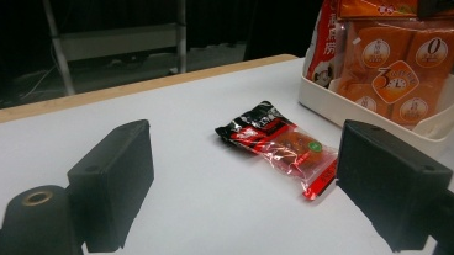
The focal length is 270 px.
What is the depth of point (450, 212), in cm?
6.6
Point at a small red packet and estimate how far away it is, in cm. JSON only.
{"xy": [280, 144], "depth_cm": 33.8}
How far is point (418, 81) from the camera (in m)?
0.38
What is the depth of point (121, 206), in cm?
7.8
